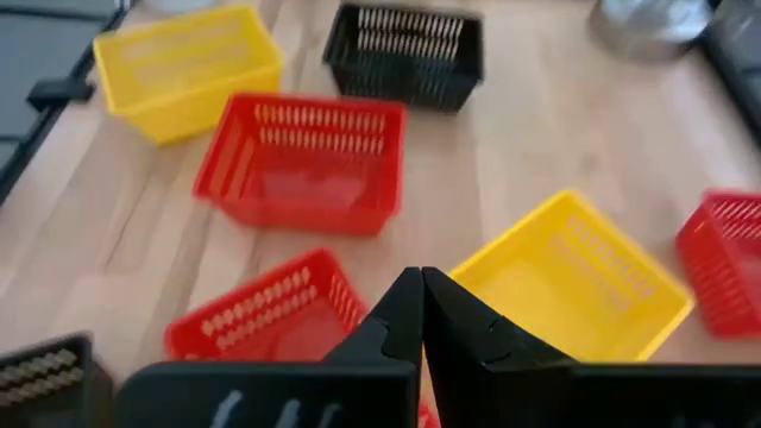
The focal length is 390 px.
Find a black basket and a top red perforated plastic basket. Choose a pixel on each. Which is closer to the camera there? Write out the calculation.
Black basket: pixel (402, 55), depth ≈ 44.3 cm
Top red perforated plastic basket: pixel (302, 167), depth ≈ 36.3 cm
Comparison: 36.3 < 44.3
Closer to the camera: top red perforated plastic basket
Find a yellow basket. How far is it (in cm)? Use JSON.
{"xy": [561, 275], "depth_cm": 31.9}
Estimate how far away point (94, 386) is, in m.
0.221
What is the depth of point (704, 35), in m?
0.475
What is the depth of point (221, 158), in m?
0.308
